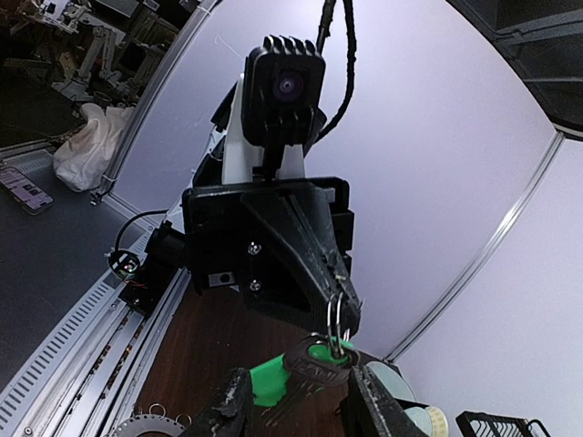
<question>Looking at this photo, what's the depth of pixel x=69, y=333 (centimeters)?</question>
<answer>35.1 cm</answer>
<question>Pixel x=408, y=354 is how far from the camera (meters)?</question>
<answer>0.890 m</answer>
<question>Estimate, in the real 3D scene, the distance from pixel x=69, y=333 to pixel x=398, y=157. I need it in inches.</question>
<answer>30.5 in</answer>
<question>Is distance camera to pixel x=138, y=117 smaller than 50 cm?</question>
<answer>no</answer>
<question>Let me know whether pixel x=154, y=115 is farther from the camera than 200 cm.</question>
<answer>no</answer>
